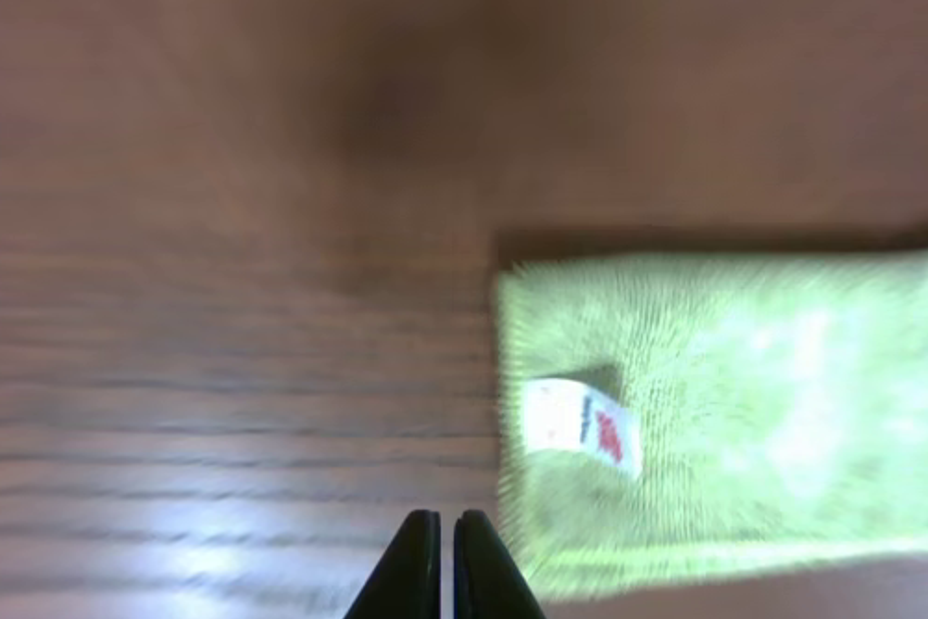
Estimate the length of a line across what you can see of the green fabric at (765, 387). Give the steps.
Physical span ~ 11.2 cm
Endpoints: (763, 256), (769, 571)
Span in the image = sqrt((769 - 763)**2 + (571 - 256)**2) = 315 px
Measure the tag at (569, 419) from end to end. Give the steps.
Physical span ~ 4.0 cm
Endpoints: (522, 407), (638, 438)
Span in the image = sqrt((638 - 522)**2 + (438 - 407)**2) = 120 px
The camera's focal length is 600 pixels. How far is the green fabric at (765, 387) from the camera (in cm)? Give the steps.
Distance = focal length * physical span / span in the image = 600 * 11.2 / 315 = 21.3 cm
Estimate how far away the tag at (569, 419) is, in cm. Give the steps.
Distance = focal length * physical span / span in the image = 600 * 4.0 / 120 = 20.0 cm
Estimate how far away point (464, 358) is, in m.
0.187
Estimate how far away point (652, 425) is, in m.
0.197
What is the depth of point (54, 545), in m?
0.173
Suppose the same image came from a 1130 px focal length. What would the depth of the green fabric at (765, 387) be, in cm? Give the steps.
Distance = focal length * physical span / span in the image = 1130 * 11.2 / 315 = 40.2 cm
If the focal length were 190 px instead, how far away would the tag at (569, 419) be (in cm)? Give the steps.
Distance = focal length * physical span / span in the image = 190 * 4.0 / 120 = 6.3 cm
